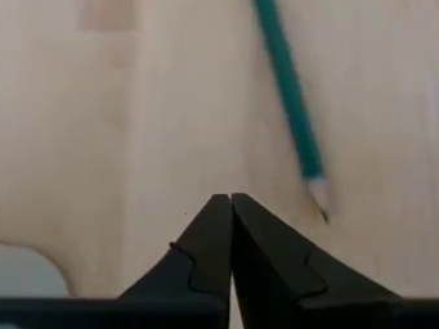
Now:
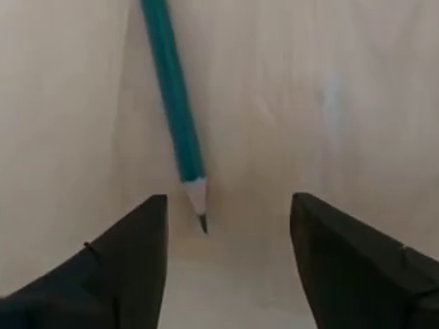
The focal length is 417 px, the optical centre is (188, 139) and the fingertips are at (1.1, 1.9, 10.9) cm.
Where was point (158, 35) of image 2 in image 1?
[279, 61]
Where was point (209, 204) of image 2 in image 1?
[331, 200]
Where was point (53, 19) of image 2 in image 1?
[191, 58]
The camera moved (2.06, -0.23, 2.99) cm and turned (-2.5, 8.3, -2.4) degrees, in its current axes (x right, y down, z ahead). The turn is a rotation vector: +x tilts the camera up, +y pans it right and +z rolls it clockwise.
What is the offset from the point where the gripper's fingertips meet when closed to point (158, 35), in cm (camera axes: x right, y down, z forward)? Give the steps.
In image 1: (279, 61)
Lens distortion: small
Without the rotation = (279, 61) rotated by (2.5, -8.3, 2.4) degrees = (221, 46)
Disparity in x = 221 − 158 = 63 px
Pixels from centre = 221 − 188 = 33 px
Depth = (focal length × move right − pixels from centre × move ahead) / disparity = (417 × 2.06 − 33 × 2.99) / 63 = (859.02 − 98.67) / 63 = 760.35 / 63 = 12.1 cm
Right of the camera = (x − centre x) × depth / focal length = (158 − 188) × 12.1 / 417 = -0.9 cm
Down from the camera = (y − centre y) × depth / focal length = (35 − 139) × 12.1 / 417 = -3.0 cm
Offset = (right, down, depth) − fingertips = (-0.9, -3.0, 12.1) − (1.1, 1.9, 10.9) = (-2.0, -4.9, 1.2) cm
Would closing now pinch that exact spot? no
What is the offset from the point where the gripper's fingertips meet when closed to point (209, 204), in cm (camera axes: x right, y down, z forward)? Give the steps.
In image 1: (331, 200)
Lens distortion: small
Without the rotation = (331, 200) rotated by (2.5, -8.3, 2.4) degrees = (264, 184)
Disparity in x = 264 − 209 = 55 px
Pixels from centre = 264 − 188 = 76 px
Depth = (focal length × move right − pixels from centre × move ahead) / disparity = (417 × 2.06 − 76 × 2.99) / 55 = (859.02 − 227.24) / 55 = 631.78 / 55 = 11.5 cm
Right of the camera = (x − centre x) × depth / focal length = (209 − 188) × 11.5 / 417 = 0.6 cm
Down from the camera = (y − centre y) × depth / focal length = (204 − 139) × 11.5 / 417 = 1.8 cm
Offset = (right, down, depth) − fingertips = (0.6, 1.8, 11.5) − (1.1, 1.9, 10.9) = (-0.5, -0.1, 0.6) cm
Would closing now pinch that exact spot? maybe
